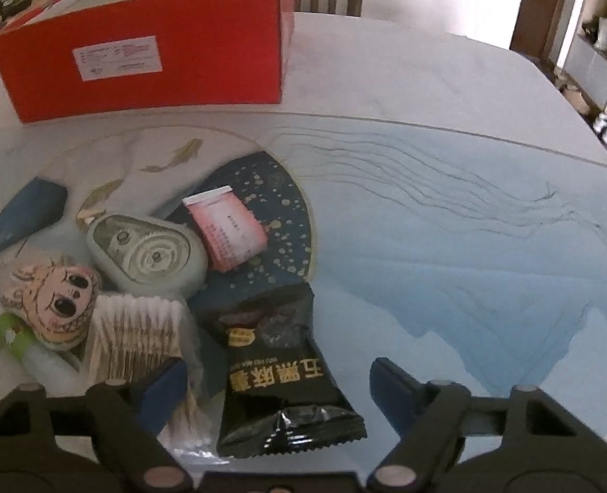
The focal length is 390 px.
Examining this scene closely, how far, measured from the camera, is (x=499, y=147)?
29.6cm

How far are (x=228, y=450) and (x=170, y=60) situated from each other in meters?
0.287

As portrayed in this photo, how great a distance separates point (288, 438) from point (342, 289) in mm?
92

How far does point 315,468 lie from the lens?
146 mm

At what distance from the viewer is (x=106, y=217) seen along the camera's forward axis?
21.4cm

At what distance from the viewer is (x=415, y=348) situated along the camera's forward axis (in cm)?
18.3

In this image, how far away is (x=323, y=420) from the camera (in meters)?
0.133

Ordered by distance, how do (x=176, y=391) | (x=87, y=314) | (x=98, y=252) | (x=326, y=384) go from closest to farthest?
(x=176, y=391), (x=326, y=384), (x=87, y=314), (x=98, y=252)

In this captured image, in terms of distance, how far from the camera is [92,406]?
74 mm

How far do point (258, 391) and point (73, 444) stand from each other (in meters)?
0.089

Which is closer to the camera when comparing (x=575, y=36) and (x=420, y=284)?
(x=420, y=284)

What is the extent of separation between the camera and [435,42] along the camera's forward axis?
44.4 centimetres

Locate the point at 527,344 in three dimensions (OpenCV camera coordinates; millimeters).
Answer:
(123, 51, 184)

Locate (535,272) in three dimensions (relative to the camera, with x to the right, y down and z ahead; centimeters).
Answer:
(14.5, 1.4, 21.5)

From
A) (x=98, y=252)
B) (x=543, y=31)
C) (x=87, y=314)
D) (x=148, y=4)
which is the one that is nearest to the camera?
(x=87, y=314)

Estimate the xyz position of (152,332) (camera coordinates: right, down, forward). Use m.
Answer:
(-0.066, 0.037, 0.160)

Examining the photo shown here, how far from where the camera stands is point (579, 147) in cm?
31.5

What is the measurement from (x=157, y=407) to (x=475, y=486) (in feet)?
0.274

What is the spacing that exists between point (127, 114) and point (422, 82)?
11.22 inches

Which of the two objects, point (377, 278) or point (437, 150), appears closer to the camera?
point (377, 278)

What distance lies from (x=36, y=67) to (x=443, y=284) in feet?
1.229

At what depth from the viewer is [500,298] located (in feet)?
0.665

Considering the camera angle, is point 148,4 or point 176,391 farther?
point 148,4
